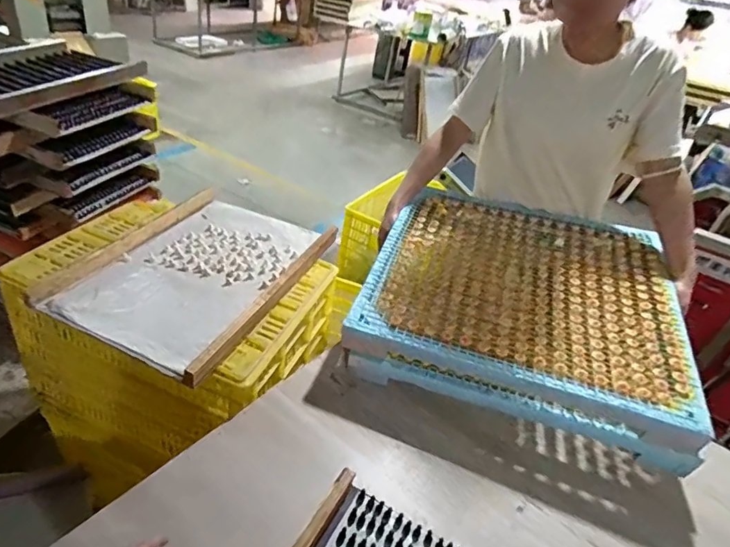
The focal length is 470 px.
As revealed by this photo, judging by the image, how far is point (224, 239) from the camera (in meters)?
1.088

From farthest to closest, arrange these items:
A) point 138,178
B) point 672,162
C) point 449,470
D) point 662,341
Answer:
1. point 138,178
2. point 672,162
3. point 662,341
4. point 449,470

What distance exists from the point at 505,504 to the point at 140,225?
947 millimetres

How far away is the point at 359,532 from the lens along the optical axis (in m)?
0.671

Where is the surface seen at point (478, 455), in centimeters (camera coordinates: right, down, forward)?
(19.7, 33.0, 86.7)

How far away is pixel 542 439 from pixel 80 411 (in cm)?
100.2

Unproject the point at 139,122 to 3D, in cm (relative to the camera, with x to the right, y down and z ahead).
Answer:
(-68.9, -45.7, 136.5)

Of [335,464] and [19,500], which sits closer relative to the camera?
[335,464]

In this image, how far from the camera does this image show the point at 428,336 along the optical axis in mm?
871

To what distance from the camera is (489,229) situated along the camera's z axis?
3.889ft

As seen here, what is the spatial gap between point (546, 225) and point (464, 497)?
70.2cm

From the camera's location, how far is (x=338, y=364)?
947 mm

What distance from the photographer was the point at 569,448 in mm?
895

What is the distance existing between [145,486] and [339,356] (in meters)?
0.438

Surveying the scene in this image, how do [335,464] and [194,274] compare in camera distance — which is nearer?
[335,464]

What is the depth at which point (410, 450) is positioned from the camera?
83.0cm

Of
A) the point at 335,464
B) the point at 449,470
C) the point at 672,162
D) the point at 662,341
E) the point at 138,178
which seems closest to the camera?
the point at 335,464

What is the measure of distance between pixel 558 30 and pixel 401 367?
0.797 m

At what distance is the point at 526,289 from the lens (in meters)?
1.034

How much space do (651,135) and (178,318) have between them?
1055mm

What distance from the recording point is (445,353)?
2.837 feet

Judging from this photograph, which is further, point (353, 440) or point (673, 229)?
point (673, 229)

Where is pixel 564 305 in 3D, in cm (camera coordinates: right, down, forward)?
(38.9, 6.6, 100.1)
